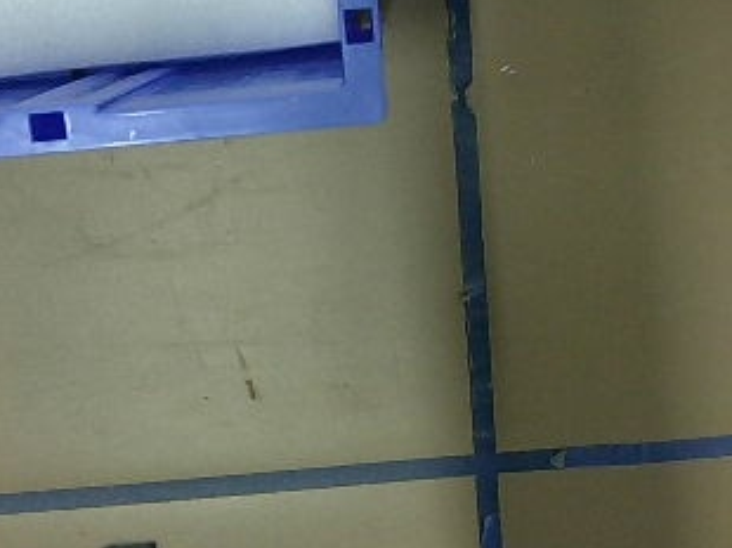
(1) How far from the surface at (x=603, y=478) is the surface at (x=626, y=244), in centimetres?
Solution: Best guess: 11 centimetres.
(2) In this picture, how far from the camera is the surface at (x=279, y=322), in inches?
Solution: I'd say 19 inches.
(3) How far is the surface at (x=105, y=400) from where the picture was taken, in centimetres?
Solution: About 50 centimetres.
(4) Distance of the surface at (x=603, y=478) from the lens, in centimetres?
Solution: Looks like 50 centimetres.
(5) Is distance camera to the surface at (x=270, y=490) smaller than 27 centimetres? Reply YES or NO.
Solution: NO
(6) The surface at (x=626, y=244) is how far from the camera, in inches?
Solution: About 19 inches.
